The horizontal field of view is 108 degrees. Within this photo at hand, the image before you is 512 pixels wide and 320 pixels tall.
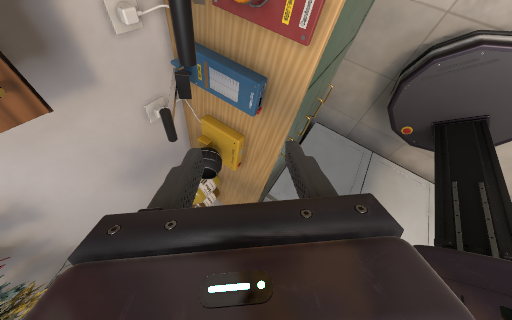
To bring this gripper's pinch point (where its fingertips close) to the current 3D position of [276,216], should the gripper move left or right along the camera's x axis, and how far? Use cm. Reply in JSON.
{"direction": "right", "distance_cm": 1.8}

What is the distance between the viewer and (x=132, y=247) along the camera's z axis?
6.2 centimetres

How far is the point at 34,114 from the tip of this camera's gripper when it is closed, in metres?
0.380

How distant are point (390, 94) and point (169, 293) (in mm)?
1363

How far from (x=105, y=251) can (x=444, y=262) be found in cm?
52.8

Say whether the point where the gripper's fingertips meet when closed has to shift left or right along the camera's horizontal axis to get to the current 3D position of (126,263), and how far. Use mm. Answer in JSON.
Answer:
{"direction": "left", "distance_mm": 29}

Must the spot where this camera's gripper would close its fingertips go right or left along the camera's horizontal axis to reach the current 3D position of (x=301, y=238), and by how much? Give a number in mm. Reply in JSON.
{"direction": "right", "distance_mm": 25}

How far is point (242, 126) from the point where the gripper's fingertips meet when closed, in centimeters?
58.8

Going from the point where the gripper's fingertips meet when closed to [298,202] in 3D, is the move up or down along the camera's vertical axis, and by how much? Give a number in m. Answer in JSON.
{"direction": "down", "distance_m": 0.022}

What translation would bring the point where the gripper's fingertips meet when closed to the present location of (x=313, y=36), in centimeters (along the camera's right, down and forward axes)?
(13.6, -26.5, 24.8)

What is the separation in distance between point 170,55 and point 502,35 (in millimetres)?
1291

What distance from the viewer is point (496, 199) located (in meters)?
0.558

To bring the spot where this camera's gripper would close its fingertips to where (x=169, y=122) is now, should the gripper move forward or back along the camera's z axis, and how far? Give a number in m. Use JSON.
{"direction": "forward", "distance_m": 0.265}

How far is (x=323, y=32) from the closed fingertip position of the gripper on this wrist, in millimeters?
384

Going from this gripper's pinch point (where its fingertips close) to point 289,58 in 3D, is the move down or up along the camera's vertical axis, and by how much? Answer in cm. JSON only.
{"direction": "up", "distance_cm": 24.8}

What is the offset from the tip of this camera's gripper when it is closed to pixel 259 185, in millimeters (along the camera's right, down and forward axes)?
(28, 135, 801)

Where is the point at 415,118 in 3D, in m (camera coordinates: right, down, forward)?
(0.801, -0.208, 0.946)

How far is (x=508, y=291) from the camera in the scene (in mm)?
293

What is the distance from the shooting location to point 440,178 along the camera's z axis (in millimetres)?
695

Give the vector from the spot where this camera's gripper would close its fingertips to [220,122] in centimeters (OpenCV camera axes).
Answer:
(-13.6, -15.0, 61.4)
